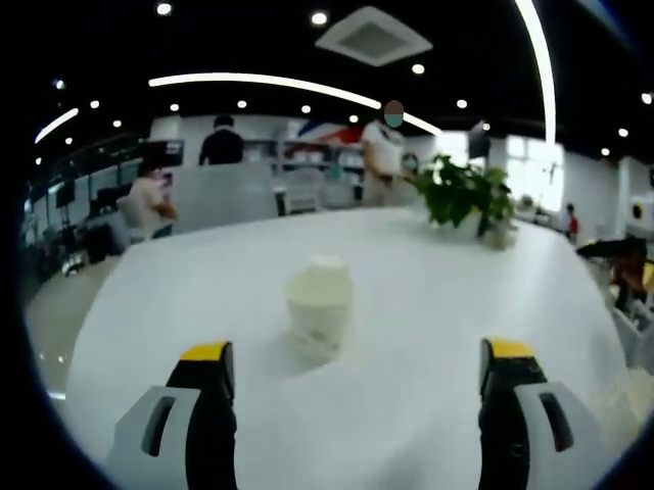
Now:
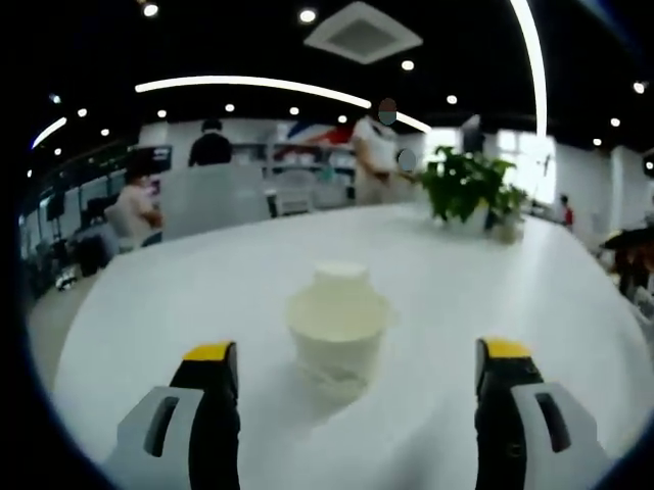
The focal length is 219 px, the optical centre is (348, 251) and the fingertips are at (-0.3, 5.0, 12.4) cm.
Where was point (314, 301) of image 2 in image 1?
[306, 287]
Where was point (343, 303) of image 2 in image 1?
[331, 287]
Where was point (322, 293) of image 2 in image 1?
[313, 280]
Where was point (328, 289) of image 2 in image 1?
[321, 277]
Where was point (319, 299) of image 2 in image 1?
[311, 285]
